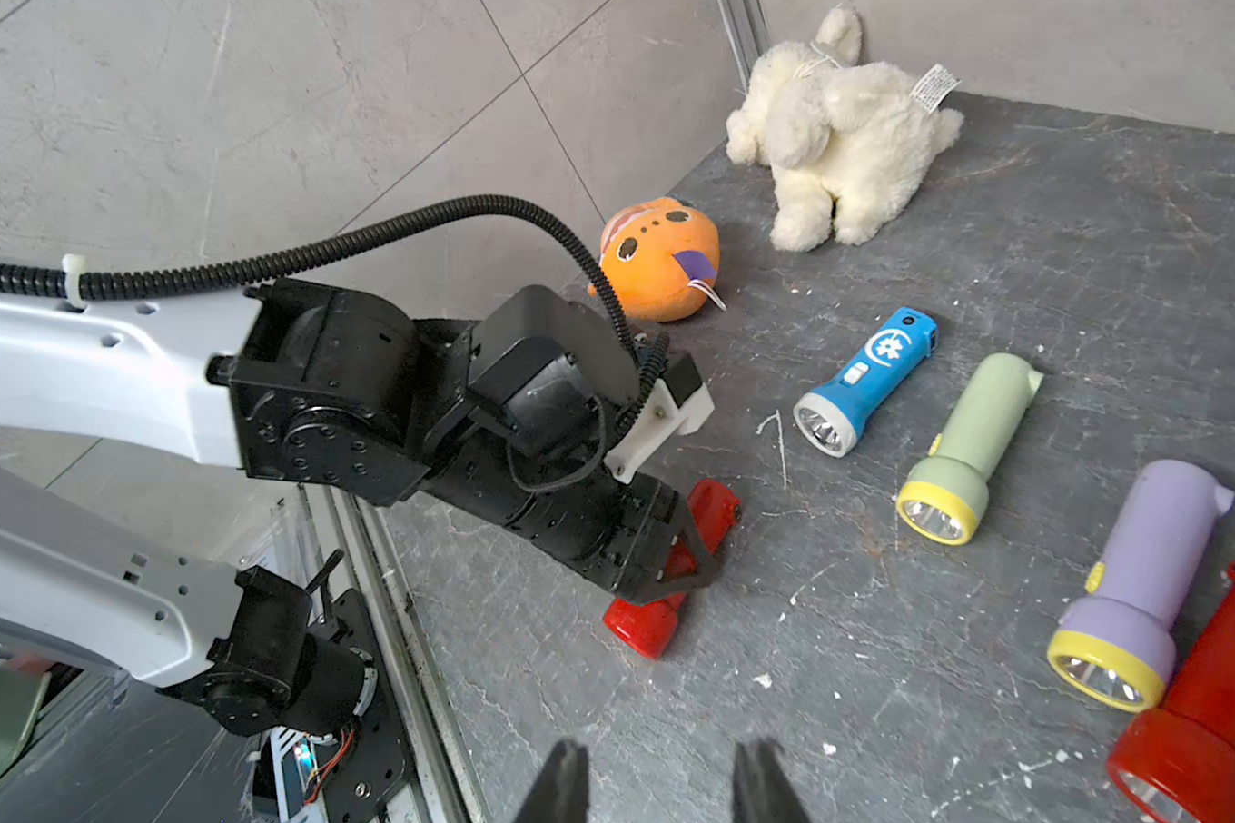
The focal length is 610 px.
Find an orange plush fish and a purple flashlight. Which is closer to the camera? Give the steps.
Orange plush fish: pixel (658, 237), depth ≈ 53.6 cm
Purple flashlight: pixel (1112, 653), depth ≈ 28.1 cm
Comparison: 28.1 < 53.6
Closer: purple flashlight
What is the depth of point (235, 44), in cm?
53.8
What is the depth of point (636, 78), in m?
0.75
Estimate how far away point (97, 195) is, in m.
0.53
